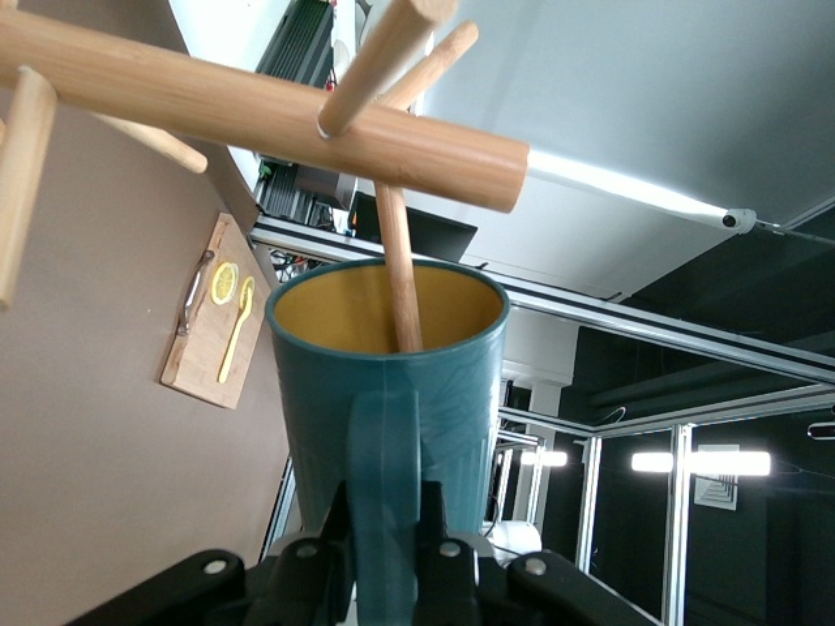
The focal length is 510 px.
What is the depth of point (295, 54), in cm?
72.2
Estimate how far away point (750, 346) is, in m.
0.86
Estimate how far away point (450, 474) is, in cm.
16.1
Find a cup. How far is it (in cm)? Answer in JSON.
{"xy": [384, 420], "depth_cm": 13.1}
